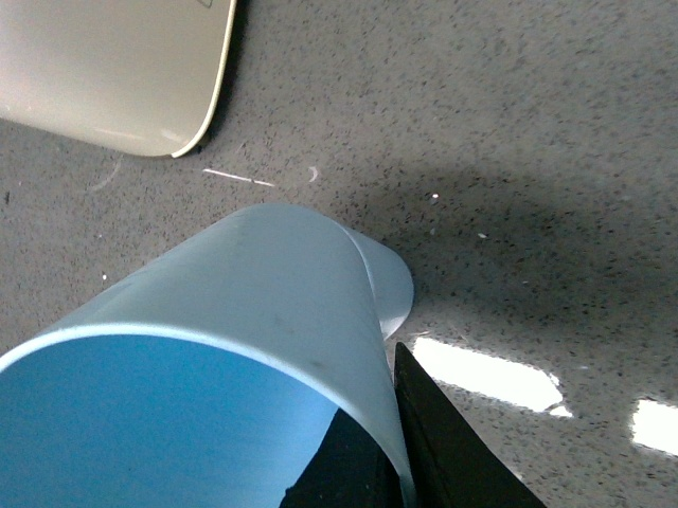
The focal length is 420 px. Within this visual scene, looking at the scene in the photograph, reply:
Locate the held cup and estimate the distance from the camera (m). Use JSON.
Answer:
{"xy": [232, 339], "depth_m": 0.062}

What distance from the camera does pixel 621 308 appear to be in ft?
0.63

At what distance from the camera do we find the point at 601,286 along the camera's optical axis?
0.642 ft

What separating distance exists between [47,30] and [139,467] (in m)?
0.21

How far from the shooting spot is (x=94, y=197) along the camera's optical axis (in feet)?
1.23

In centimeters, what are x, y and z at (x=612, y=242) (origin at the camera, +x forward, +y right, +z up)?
(19.4, 12.7, 0.8)

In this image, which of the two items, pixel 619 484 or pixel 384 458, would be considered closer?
pixel 384 458

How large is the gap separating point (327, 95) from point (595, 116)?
0.15 m

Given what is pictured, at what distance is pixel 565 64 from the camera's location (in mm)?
205

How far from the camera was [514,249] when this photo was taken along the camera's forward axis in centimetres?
21.4

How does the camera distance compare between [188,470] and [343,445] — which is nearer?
[343,445]

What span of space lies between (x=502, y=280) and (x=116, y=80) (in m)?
0.24

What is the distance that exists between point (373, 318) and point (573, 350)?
0.14 metres

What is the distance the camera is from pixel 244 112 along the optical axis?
0.982 ft

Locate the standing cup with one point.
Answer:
(389, 285)

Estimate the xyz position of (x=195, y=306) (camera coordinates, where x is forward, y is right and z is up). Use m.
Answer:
(0.067, -0.023, -0.008)

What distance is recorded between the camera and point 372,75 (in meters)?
0.25

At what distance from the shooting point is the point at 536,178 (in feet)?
0.69

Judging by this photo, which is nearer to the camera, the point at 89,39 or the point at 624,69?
the point at 624,69
